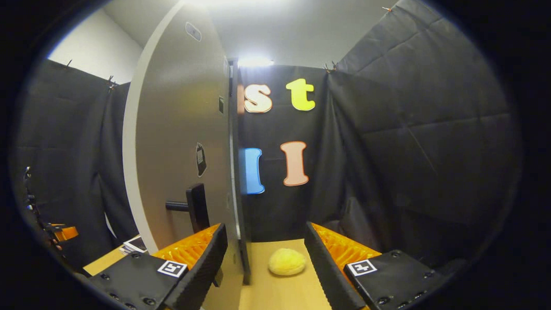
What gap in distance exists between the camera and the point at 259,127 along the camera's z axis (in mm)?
912

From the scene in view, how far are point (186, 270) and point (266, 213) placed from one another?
0.91m

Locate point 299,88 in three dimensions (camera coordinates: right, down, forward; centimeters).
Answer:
(15.4, -47.3, 95.6)

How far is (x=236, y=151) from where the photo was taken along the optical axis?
40.8 centimetres

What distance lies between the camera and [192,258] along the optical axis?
77mm

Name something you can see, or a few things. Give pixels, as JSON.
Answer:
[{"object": "open door", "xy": [180, 173]}]

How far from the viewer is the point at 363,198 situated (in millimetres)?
715

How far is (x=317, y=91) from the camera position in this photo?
964 mm

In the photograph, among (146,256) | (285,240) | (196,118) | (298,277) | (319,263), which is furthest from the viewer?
(285,240)

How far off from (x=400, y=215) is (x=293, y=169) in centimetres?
62.8

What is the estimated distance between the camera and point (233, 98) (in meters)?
0.40

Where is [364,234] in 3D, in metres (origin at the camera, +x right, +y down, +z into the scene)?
(0.450, 0.444, 0.650)

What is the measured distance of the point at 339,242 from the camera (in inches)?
4.01

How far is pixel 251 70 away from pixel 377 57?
0.74m

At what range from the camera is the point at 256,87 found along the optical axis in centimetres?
91.2

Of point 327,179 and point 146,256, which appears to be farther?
point 327,179

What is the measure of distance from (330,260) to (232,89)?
0.44 meters

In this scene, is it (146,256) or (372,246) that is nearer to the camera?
(146,256)
